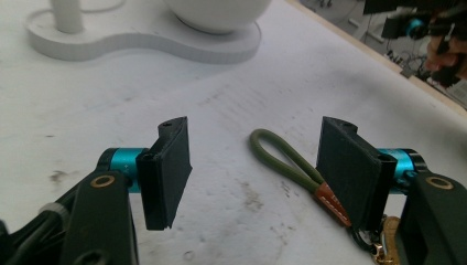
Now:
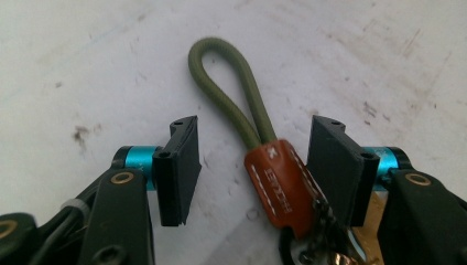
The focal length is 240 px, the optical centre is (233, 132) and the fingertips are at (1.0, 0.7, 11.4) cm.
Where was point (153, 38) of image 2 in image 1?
[134, 114]
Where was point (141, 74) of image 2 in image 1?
[120, 138]
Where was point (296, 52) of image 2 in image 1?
[238, 140]
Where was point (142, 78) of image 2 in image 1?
[120, 142]
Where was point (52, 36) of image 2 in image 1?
[54, 101]
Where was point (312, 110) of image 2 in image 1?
[244, 182]
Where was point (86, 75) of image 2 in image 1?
[75, 132]
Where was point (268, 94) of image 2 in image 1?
[213, 166]
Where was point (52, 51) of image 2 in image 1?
[51, 111]
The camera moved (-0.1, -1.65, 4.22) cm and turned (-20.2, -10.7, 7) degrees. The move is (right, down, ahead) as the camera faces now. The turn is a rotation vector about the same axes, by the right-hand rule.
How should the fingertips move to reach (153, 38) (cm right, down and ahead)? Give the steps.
Match in image 1: (134, 114)
Lens distortion: small
With the camera's turn undone = (134, 114) rotated by (20.2, 10.7, -7) degrees = (171, 37)
Parallax in x = 171 - 153 = 18 px
Pixels from centre = 171 - 233 = -62 px
Depth = (focal length * move right - pixels from centre * move ahead) / parallax = (240 * (-0.1) - (-62) * 4.22) / 18 = (-24 - (-261.64)) / 18 = 237.64 / 18 = 13.2 cm
Right of the camera = (x - centre x) * depth / focal length = (153 - 233) * 13.2 / 240 = -4.4 cm
Down from the camera = (y - centre y) * depth / focal length = (38 - 132) * 13.2 / 240 = -5.2 cm
Offset = (right, down, depth) - fingertips = (-4.4, -5.2, 13.2) - (1.0, 0.7, 11.4) = (-5.4, -5.9, 1.8) cm
Between the fingers? no
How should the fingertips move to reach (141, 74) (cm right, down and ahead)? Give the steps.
Match in image 1: (120, 138)
Lens distortion: small
With the camera's turn undone = (120, 138) rotated by (20.2, 10.7, -7) degrees = (164, 64)
Parallax in x = 164 - 141 = 23 px
Pixels from centre = 164 - 233 = -69 px
Depth = (focal length * move right - pixels from centre * move ahead) / parallax = (240 * (-0.1) - (-69) * 4.22) / 23 = (-24 - (-291.18)) / 23 = 267.18 / 23 = 11.6 cm
Right of the camera = (x - centre x) * depth / focal length = (141 - 233) * 11.6 / 240 = -4.4 cm
Down from the camera = (y - centre y) * depth / focal length = (74 - 132) * 11.6 / 240 = -2.8 cm
Offset = (right, down, depth) - fingertips = (-4.4, -2.8, 11.6) - (1.0, 0.7, 11.4) = (-5.4, -3.5, 0.2) cm
Between the fingers? no
